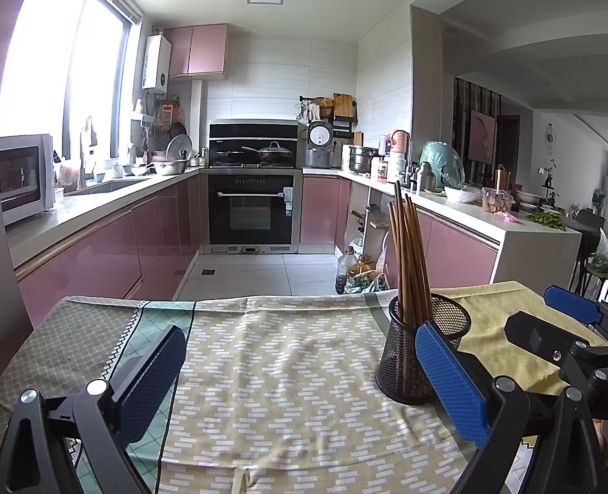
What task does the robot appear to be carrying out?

Possibly handling chopsticks in a holder

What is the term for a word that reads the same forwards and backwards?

Such a word is called a palindrome.

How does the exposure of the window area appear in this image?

Overexposed and washed out to white

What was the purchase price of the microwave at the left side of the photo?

The photo does not reveal what the microwave cost.

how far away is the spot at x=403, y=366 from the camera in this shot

The spot at x=403, y=366 appears at a camera distance of 0.26 m.

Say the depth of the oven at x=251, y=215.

From the viewpoint of this photo, the oven at x=251, y=215 is 2.50 m away.

